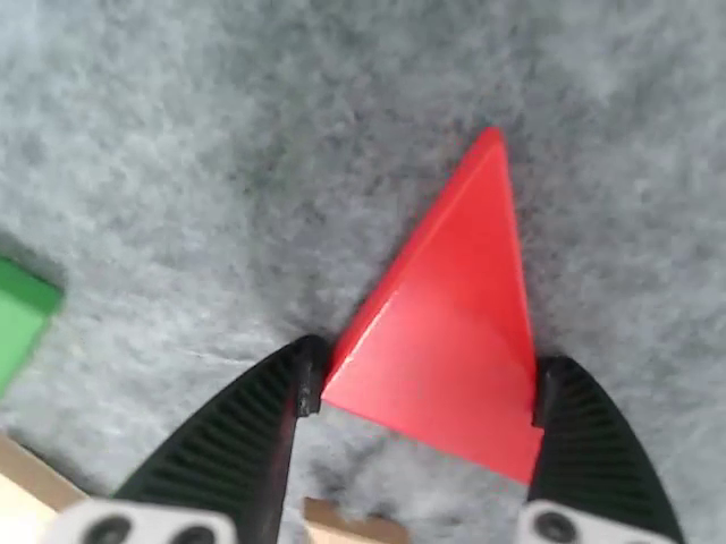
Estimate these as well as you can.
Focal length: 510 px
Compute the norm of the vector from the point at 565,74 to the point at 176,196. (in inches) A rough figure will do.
3 in

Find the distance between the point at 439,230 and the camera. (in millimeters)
101 mm

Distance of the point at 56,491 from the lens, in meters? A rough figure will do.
0.14 m

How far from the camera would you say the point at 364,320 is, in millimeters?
115 mm

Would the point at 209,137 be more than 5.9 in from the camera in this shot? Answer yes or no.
no

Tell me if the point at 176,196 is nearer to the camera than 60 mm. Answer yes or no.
no

